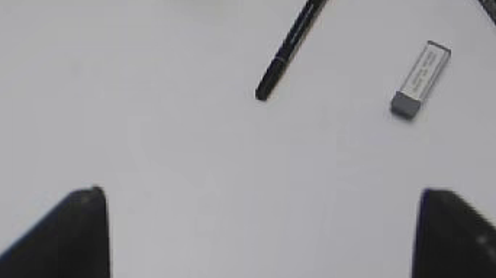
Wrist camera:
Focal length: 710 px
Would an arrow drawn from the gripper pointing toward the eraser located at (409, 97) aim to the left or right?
Right.
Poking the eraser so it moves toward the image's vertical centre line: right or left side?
Right.
